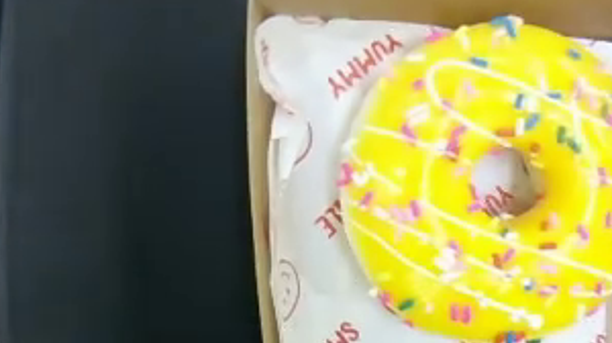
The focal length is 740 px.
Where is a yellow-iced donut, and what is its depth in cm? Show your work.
Location: (464, 274)
Opposite edges: (430, 42), (566, 325)
Size in pixels = sqrt((566 - 430)^2 + (325 - 42)^2) = 314 px
True size ≈ 9.2 cm
Distance from the camera = focal length * true size / size in pixels = 740 * 9.2 / 314 = 21.7 cm
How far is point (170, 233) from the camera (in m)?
0.220
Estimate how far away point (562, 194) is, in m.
0.207
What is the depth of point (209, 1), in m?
0.212
